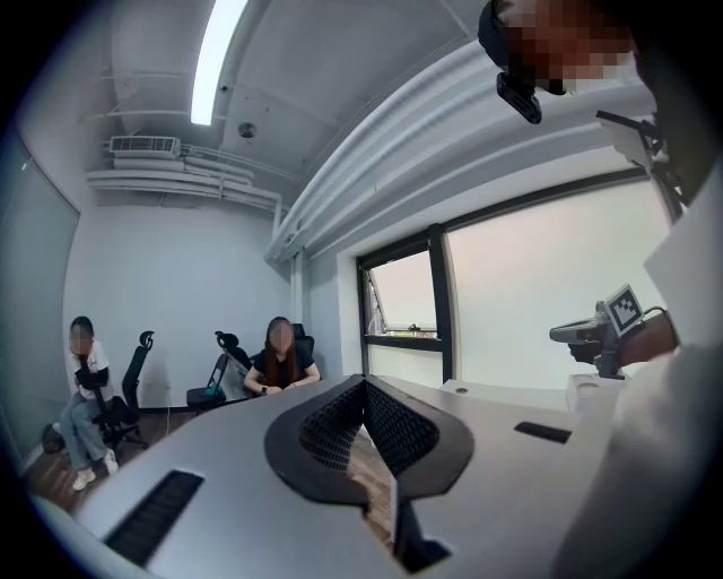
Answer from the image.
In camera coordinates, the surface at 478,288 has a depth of 101 centimetres.
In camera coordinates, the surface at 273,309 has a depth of 217 centimetres.
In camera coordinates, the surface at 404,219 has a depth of 110 centimetres.
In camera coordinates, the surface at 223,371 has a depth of 133 centimetres.
